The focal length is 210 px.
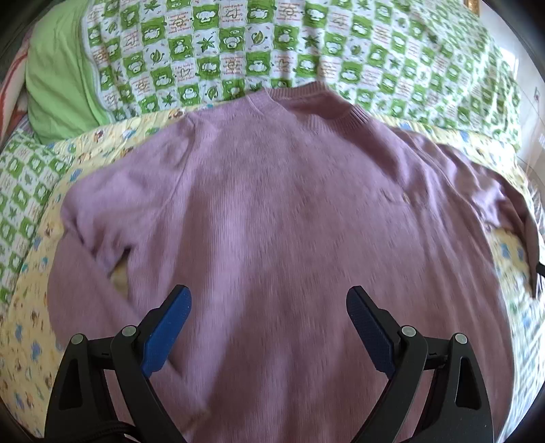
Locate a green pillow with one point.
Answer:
[58,89]

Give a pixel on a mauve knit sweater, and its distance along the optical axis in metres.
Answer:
[279,211], 0.208 metres

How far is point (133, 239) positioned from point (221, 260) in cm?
9.5

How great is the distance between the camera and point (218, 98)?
11.82 inches

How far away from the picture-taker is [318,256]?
0.188 meters

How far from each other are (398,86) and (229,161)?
0.337 m

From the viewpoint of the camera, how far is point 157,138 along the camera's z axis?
0.248 meters

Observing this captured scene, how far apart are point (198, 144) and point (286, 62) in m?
0.189

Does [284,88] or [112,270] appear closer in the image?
[112,270]

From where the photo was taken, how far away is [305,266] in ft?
0.599

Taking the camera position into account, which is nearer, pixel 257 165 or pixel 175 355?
pixel 175 355

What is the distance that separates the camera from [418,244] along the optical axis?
20.0cm

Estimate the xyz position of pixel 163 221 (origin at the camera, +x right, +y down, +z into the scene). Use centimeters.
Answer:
(-10.7, -0.7, 19.6)

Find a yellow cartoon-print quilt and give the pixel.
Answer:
(31, 327)

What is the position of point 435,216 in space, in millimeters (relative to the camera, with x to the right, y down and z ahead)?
(219, -16, 212)

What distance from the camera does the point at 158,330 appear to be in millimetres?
69

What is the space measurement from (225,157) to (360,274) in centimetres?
19.4

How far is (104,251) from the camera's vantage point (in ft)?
0.565

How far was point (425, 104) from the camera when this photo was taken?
0.278 meters

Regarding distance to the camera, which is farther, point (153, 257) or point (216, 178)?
point (216, 178)
